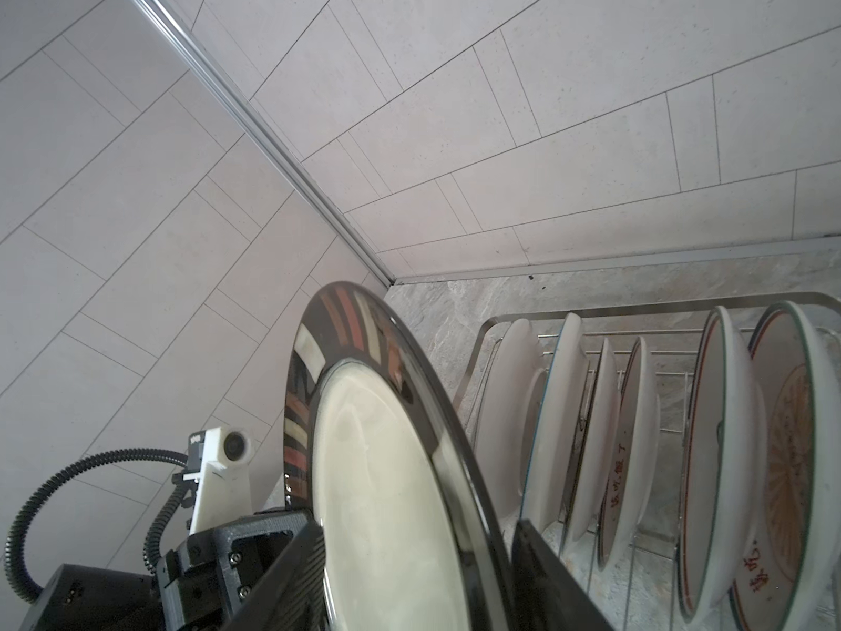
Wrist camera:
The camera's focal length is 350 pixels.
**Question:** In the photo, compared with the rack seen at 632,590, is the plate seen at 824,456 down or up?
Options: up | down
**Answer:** up

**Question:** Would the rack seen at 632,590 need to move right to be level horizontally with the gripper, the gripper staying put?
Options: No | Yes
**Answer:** No

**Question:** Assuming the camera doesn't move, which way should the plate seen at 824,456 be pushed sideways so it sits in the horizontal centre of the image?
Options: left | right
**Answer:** left

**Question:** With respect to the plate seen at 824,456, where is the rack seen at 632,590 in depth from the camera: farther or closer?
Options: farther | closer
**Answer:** farther

